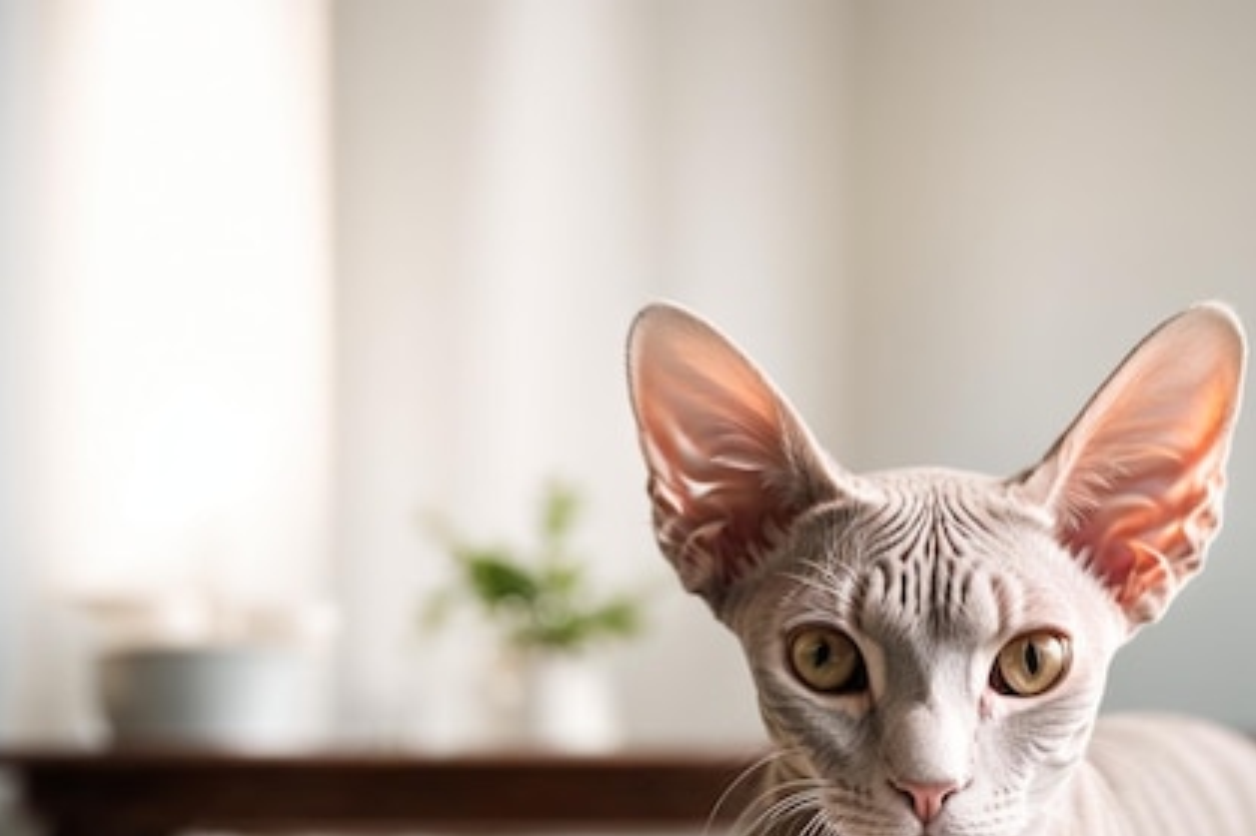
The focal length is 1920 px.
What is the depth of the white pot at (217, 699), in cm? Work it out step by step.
Edge pixels: (98, 693), (313, 693)
Real size ≈ 27.8 cm
Apparent size = 313 − 98 = 215 px
Depth = focal length × real size / apparent size = 1920 × 27.8 / 215 = 248.3 cm
